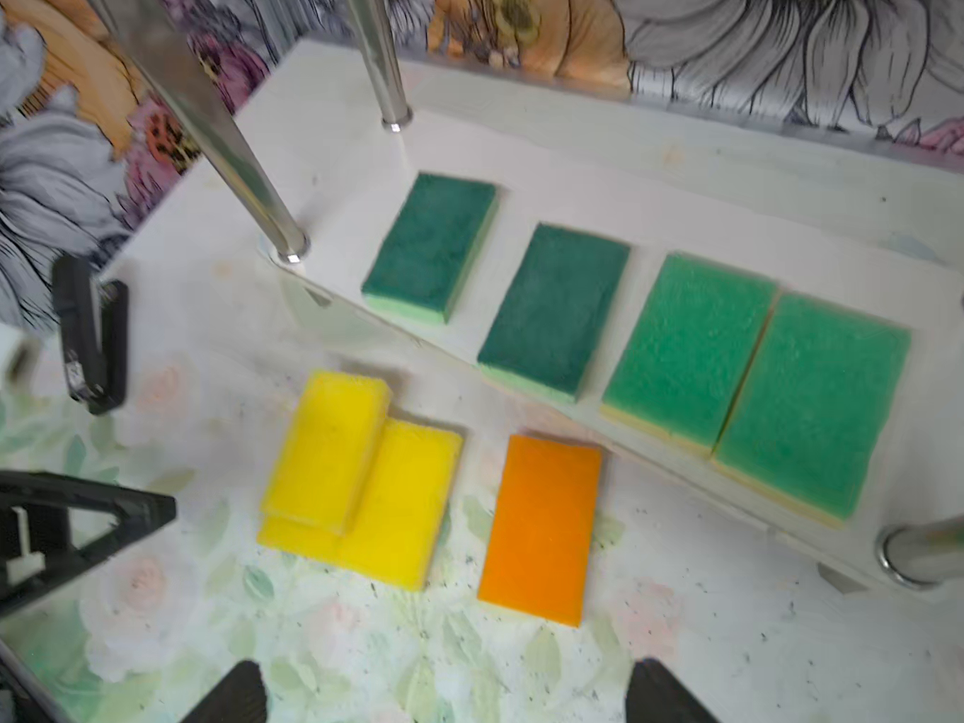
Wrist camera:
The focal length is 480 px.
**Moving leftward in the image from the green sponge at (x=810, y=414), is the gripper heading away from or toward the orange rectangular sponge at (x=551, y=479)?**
toward

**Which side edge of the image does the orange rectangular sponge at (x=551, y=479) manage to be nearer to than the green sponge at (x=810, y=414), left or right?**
left

